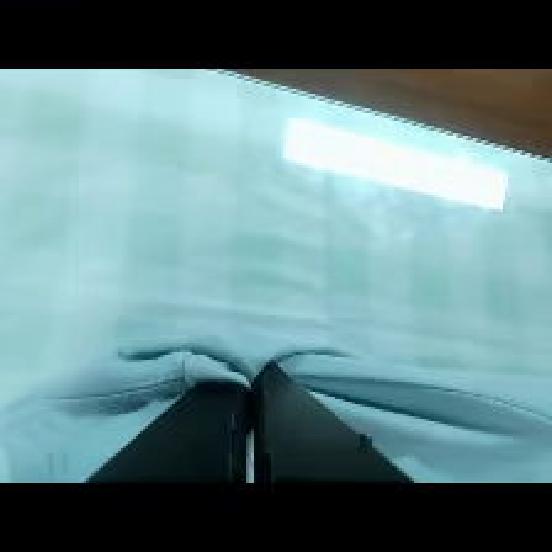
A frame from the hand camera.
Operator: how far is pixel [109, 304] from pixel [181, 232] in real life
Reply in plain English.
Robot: From pixel [181, 232] to pixel [109, 304] it is 7.5 cm.
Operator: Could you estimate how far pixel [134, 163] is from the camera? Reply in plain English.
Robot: The distance from the camera to pixel [134, 163] comes out to 43.0 cm.
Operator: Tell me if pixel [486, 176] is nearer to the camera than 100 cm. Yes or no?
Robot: yes
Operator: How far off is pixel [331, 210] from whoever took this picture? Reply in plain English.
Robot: Pixel [331, 210] has a depth from the camera of 48.2 cm.
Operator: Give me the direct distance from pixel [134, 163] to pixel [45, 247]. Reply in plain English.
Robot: The 3D distance between pixel [134, 163] and pixel [45, 247] comes to 9.1 cm.
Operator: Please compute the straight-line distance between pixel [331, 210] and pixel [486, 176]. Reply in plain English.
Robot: The segment joining pixel [331, 210] and pixel [486, 176] has a length of 18.1 cm.
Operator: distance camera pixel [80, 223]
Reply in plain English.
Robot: The distance between the lens and pixel [80, 223] is 40.1 cm.
